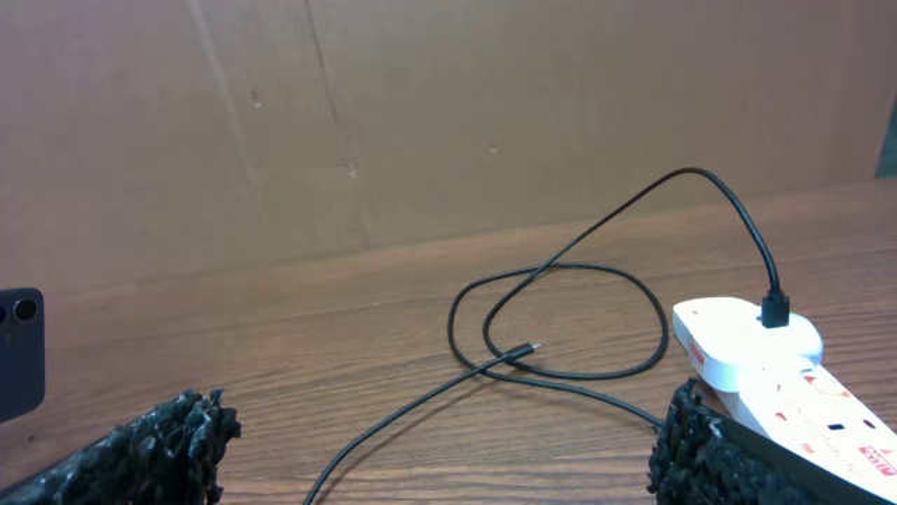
If the photo were rotated 180 degrees, would the white elongated plastic power strip be to the left or right of the phone?
Answer: Left.
Would sliding the white elongated plastic power strip a little leftward in the image bring it nearer to the phone?
Answer: Yes.
Would a gripper entering from the right border of the photo reach the connector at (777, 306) sooner than one entering from the left border?
Answer: Yes.
Are both of these false from the camera's view: 'the connector is left of the gripper' and 'the gripper is right of the connector'?
Answer: Yes.
